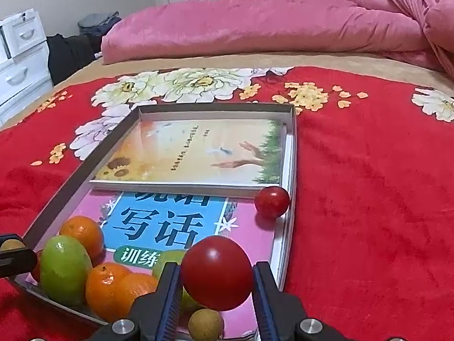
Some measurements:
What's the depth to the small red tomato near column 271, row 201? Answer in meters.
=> 0.237 m
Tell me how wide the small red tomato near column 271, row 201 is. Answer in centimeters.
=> 2.9 cm
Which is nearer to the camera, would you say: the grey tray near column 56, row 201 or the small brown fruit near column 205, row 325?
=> The small brown fruit
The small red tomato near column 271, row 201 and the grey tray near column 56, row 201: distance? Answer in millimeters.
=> 211 mm
